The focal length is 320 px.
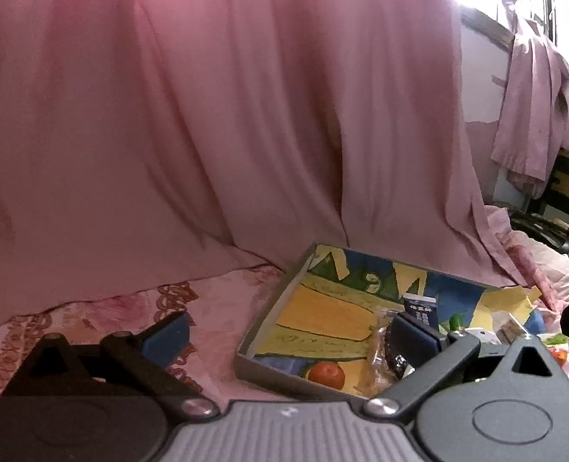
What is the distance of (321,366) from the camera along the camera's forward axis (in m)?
0.274

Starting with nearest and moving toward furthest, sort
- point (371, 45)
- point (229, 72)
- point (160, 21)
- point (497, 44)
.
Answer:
point (160, 21), point (229, 72), point (371, 45), point (497, 44)

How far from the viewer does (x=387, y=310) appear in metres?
0.392

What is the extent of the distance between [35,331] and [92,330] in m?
0.072

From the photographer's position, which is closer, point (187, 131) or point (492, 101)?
point (187, 131)

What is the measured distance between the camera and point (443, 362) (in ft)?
0.247

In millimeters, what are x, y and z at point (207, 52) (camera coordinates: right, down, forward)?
(-103, -238, 364)

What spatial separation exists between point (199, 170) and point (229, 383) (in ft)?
0.997

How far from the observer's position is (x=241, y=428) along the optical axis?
5.3 centimetres

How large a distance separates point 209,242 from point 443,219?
449 mm

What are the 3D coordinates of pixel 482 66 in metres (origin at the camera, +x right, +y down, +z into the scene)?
(0.500, -0.424, 0.609)

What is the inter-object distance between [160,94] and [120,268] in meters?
0.240

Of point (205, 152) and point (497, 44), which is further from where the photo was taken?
point (497, 44)

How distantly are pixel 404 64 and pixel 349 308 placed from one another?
0.449 m

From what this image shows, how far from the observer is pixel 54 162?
36.7cm

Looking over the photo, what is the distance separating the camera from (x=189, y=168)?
45.0 centimetres

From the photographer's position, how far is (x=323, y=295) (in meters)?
0.413

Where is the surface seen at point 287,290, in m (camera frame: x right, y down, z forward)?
(0.003, 0.074, 0.390)

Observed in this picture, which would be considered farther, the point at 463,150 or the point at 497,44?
the point at 497,44

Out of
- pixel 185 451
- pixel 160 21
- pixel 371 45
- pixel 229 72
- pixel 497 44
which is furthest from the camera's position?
pixel 497 44

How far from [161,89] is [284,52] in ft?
0.670

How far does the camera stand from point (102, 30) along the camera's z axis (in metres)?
0.354

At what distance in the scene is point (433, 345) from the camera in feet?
0.317
